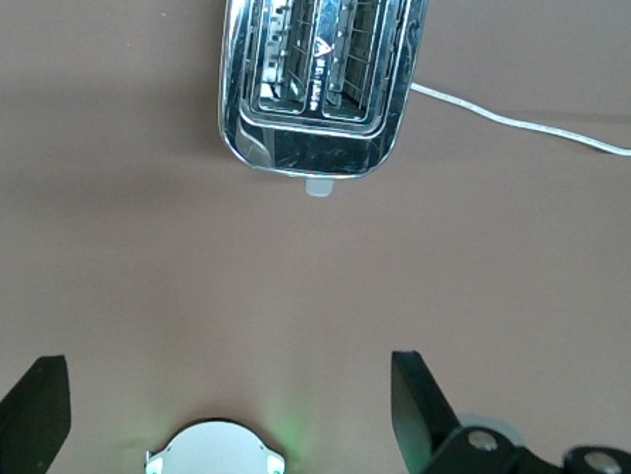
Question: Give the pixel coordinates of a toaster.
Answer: <327, 12>

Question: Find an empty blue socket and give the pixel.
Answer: empty blue socket not visible

